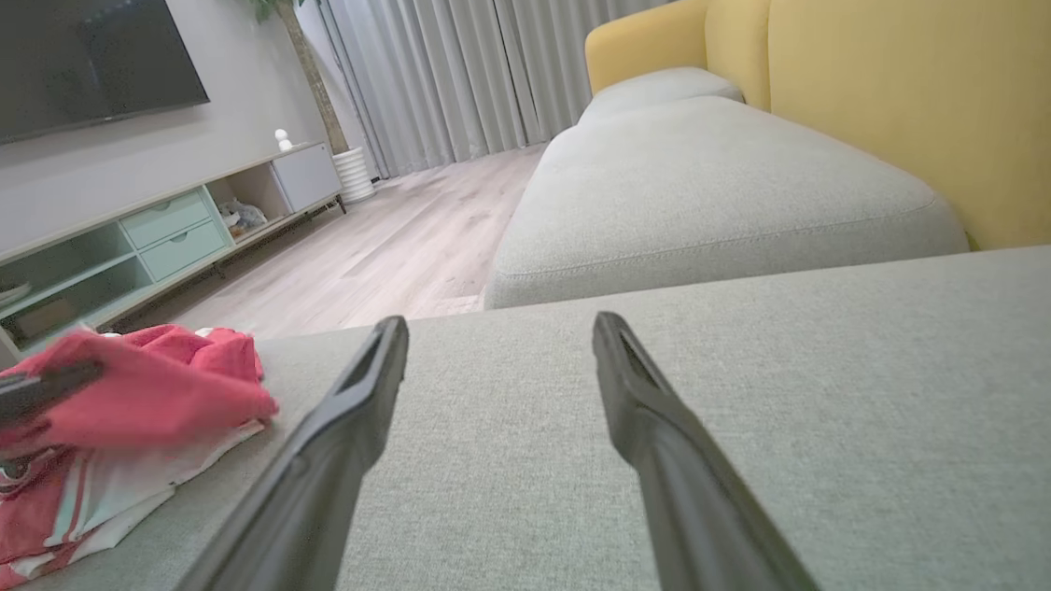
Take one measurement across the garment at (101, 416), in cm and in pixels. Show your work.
Actual size ≈ 12.0 cm
Edges: (68, 336), (144, 518)
Size in pixels = √((144 − 68)² + (518 − 336)²) = 197 px
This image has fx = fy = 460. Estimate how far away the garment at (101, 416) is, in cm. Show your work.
Depth = focal length × actual size ÷ size in pixels = 460 × 12.0 ÷ 197 = 28.0 cm
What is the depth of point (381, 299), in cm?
155.8
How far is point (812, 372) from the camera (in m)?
0.240
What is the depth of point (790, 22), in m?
1.056
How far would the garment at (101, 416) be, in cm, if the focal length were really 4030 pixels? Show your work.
Depth = focal length × actual size ÷ size in pixels = 4030 × 12.0 ÷ 197 = 245.5 cm
